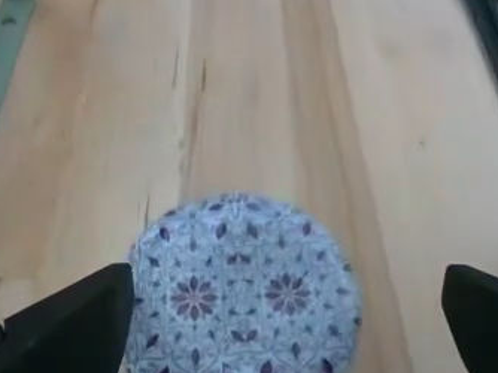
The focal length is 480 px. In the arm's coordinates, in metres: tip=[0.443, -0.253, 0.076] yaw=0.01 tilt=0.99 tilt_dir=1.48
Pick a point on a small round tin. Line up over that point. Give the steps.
Small round tin: at (243, 318)
Spot straight below the gripper: (284, 300)
Error right in the image ≈ -0.009 m
Error up in the image ≈ -0.005 m
Image right, in the arm's axes = (cos(yaw), sin(yaw)) = (cos(0.01), sin(0.01)) = (1.000, 0.010)
Image up, in the arm's axes = (-sin(yaw), cos(yaw)) = (-0.010, 1.000)
Move = error right × image right + error up × image up = -0.009 × (1.000, 0.010) + (-0.005) × (-0.010, 1.000) = (-0.009, -0.005) m
Target = tip + move = (0.443, -0.253) + (-0.009, -0.005) = (0.434, -0.258) m
Distance to move = √((-0.009)² + (-0.005)²) = 0.010 m
Lined up to begin with (within 0.02 m)? 0.010 < 0.02, so yes
